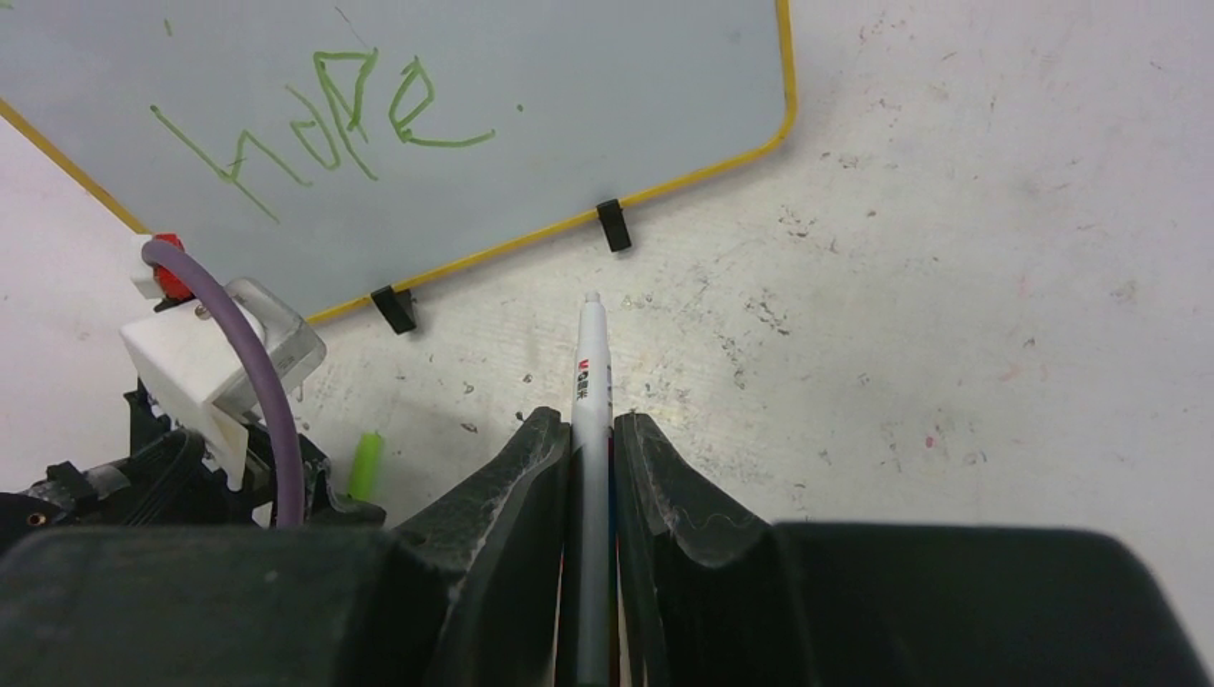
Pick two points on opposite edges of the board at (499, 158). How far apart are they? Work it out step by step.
Physical size ≈ 35.0 cm
Edge pixels: (53, 158), (752, 158)
Size in the image = 752 - 53 = 699 px
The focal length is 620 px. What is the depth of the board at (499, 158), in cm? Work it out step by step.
Distance = focal length * physical size / size in the image = 620 * 35.0 / 699 = 31.0 cm
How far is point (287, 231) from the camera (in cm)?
33.7
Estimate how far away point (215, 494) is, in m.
0.25
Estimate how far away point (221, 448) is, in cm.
23.3
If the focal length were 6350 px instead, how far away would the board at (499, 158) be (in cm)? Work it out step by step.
Distance = focal length * physical size / size in the image = 6350 * 35.0 / 699 = 318.0 cm
